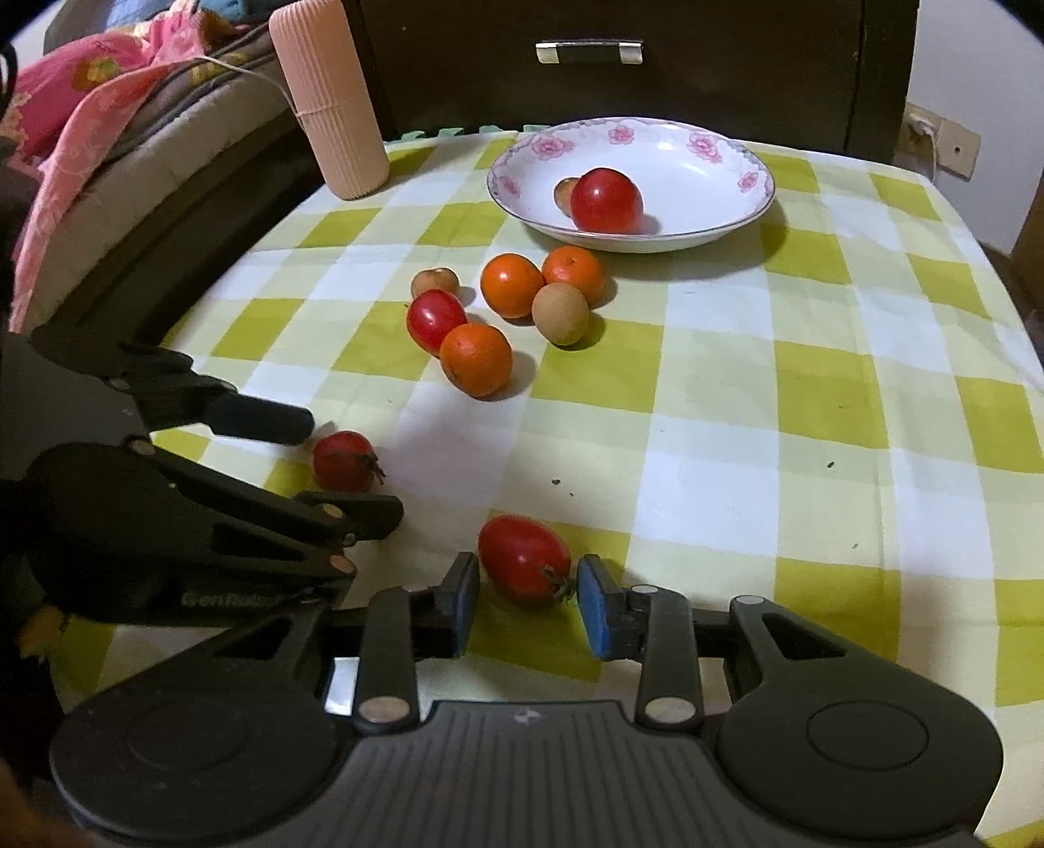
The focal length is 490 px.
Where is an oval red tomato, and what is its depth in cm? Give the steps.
Position in the image: (525, 557)
Opposite edges: (477, 539), (565, 582)
Span in pixels = sqrt((565 - 477)^2 + (582 - 539)^2) = 98 px
True span ≈ 2.9 cm
Distance = focal length * true span / span in pixels = 490 * 2.9 / 98 = 14.5 cm
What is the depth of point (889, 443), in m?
0.172
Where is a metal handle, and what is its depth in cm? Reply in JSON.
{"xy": [590, 50], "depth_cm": 29.1}
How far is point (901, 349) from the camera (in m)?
0.195
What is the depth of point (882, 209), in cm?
25.3
